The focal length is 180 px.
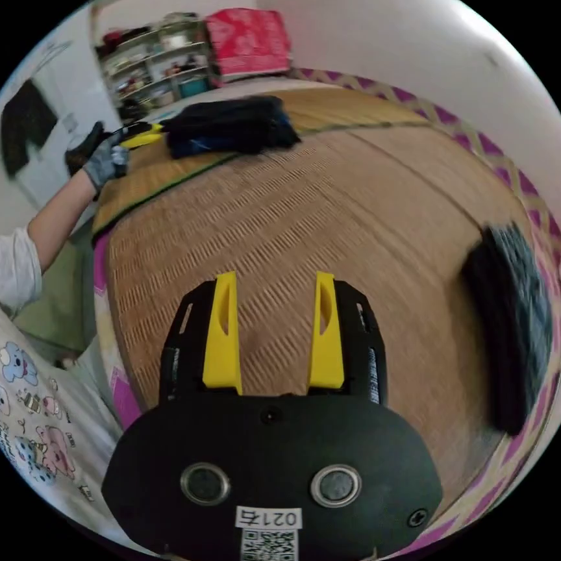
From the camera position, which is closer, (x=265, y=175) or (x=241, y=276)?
(x=241, y=276)

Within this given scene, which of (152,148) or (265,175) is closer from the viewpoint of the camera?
(265,175)

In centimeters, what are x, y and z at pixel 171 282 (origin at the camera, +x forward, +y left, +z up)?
(26.9, 17.7, -0.5)

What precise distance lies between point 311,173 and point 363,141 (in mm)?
325

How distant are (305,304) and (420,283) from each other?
208mm

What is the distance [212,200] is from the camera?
35.0 cm

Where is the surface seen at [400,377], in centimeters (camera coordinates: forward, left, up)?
(20.3, -16.6, -13.5)

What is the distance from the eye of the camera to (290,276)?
0.892 ft

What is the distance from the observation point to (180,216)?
1.098 ft

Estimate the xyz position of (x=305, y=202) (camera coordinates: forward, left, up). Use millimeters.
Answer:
(343, -50, 153)

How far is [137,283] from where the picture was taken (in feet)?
0.881

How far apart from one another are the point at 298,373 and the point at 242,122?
1.875 ft

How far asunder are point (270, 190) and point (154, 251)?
0.265m

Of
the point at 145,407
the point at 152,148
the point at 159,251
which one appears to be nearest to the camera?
the point at 145,407

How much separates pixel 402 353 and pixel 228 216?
0.371 metres

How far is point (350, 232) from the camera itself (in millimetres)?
310

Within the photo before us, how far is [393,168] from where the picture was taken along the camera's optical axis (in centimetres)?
41.8

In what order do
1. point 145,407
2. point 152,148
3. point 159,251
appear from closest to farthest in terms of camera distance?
point 145,407, point 159,251, point 152,148

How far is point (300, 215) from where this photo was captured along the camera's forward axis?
0.326 m

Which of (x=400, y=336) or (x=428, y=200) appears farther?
(x=428, y=200)

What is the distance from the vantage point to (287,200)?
0.346 metres

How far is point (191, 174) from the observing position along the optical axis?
398 millimetres

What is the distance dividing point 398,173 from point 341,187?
22.6 cm
